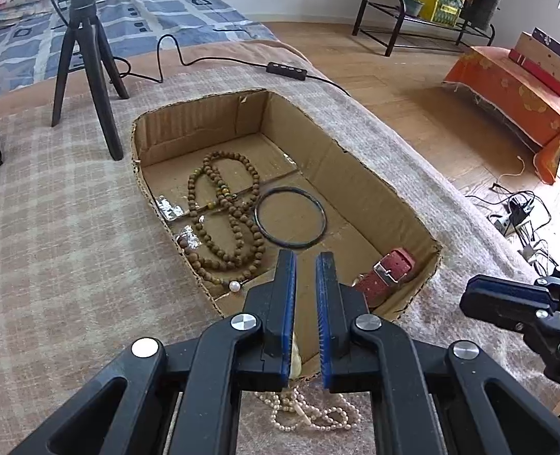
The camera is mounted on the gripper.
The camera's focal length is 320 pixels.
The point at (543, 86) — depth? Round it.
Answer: About 110 cm
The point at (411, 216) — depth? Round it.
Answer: About 25 cm
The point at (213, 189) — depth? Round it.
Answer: About 30 cm
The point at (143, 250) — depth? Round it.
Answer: About 26 cm
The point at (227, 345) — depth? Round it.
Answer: About 7 cm
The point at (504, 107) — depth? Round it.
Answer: About 117 cm
